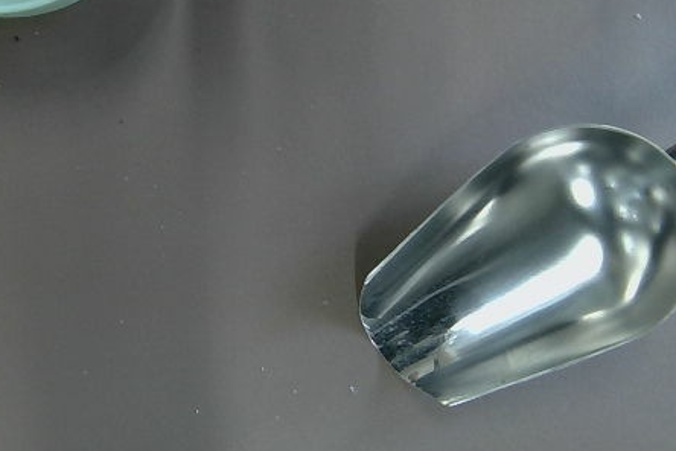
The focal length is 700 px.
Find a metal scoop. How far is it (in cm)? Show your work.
Position in the image: (539, 265)
Edges: (522, 142), (599, 354)
Span in pixels = sqrt((599 - 522)^2 + (354 - 142)^2) = 226 px
Actual span: about 10.0 cm
Depth = focal length * actual span / span in pixels = 700 * 10.0 / 226 = 31.0 cm
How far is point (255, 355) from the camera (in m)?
0.340
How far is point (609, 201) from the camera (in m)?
0.308
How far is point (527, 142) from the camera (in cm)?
30.3
